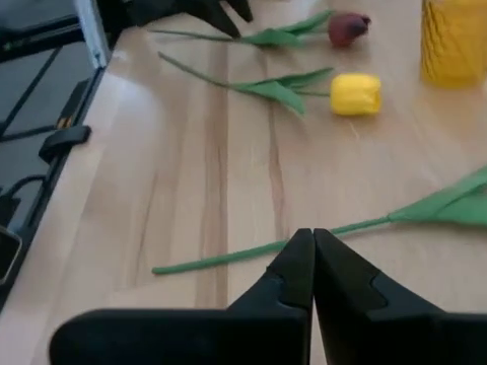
**Question:** Is the yellow vase located on the left relative to the gripper in this image? True or false?
**Answer:** false

**Question:** Vertical misalignment, gripper frame, to the green leaf located at (303, 26): how much and which way (cm)? Just the number. Use signs: + is down.
**Answer:** -9.4

**Question:** From the jaws, how far left or right is the dark red tulip located at (348, 23) (cm)? Just the number. Count right as positive.
**Answer:** +5.7

**Question:** how far in front of the tool tip is the dark red tulip located at (348, 23), along the approach
Use cm. Just the number.
**Answer:** 28.5

**Question:** Is the green leaf located at (303, 26) beyond where the jaws end up after a 20 cm advance along their pointing direction? True or false?
**Answer:** true

**Question:** End effector frame, image vertical: up or down toward the yellow vase?
**Answer:** up

**Question:** How far into the scene is the yellow vase, counting from the camera (cm)? Just the number.
**Answer:** 24.9

